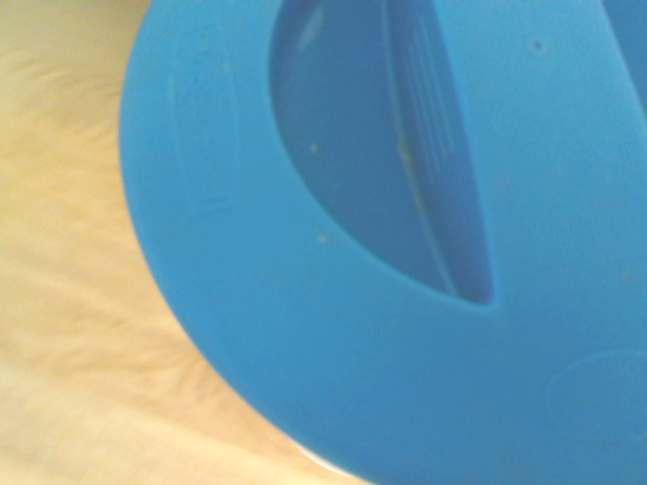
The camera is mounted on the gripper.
What's the distance from my viewpoint to the point at <52, 358>? Answer: 384 mm.
What's the distance from my viewpoint to the point at <25, 316>? Answer: 388 mm.
What's the distance from my viewpoint to the point at <201, 418>? Answer: 381 mm.
What's the distance from my viewpoint to the point at <53, 110>? Answer: 414 mm.
What's the distance from my viewpoint to the point at <3, 51>? Answer: 421 mm.
